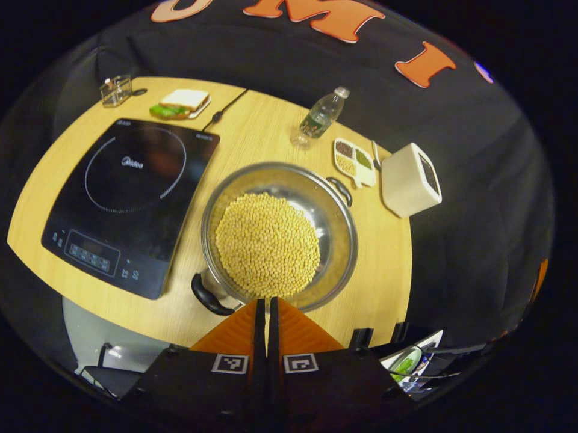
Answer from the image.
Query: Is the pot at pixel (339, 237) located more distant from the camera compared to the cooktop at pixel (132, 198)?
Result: yes
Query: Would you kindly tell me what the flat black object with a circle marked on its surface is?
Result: It is a Midea electric cooktop, which looks like an induction cooker.
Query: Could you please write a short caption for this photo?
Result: A robot gripper reaches over a round wooden table set with cooking items and food.
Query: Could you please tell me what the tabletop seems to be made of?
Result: Light-coloured wood
